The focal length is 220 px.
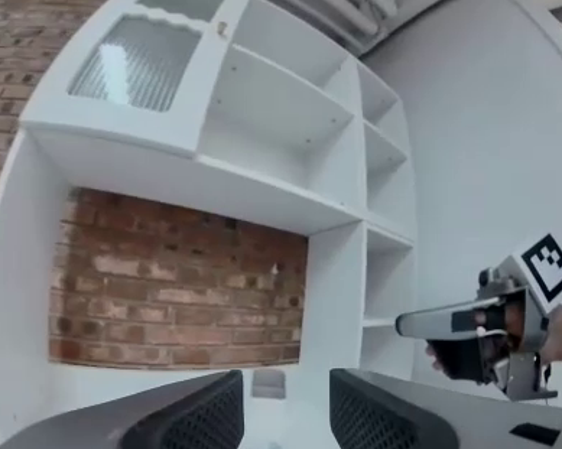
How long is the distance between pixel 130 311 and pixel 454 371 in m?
0.68

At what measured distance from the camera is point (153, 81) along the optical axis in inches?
13.08

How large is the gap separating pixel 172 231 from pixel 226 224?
16.4 cm

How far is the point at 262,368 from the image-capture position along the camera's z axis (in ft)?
1.75

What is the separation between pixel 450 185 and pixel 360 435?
1015 millimetres

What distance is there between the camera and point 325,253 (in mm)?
631

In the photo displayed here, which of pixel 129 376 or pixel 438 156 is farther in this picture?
pixel 438 156

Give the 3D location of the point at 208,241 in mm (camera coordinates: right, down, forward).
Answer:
(-217, 48, 640)

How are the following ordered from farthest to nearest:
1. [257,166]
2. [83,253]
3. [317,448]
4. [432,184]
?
[432,184] → [257,166] → [83,253] → [317,448]

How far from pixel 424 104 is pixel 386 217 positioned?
2.279 ft

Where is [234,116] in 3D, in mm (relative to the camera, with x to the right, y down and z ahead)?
(-143, -343, 668)

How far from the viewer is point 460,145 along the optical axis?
30.46 inches

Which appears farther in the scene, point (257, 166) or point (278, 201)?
point (257, 166)

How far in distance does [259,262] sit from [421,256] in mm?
661

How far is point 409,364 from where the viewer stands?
54.1 cm

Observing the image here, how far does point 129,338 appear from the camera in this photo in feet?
1.52

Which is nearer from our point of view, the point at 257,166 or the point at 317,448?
the point at 317,448

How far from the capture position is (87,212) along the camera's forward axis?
1.581 feet

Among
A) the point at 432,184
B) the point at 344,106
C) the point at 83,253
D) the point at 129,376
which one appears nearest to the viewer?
the point at 129,376

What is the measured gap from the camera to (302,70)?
787mm

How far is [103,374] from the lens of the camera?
1.139 feet

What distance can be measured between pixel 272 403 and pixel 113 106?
651mm

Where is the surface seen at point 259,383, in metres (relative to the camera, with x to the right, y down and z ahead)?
(-0.057, 0.399, 0.462)
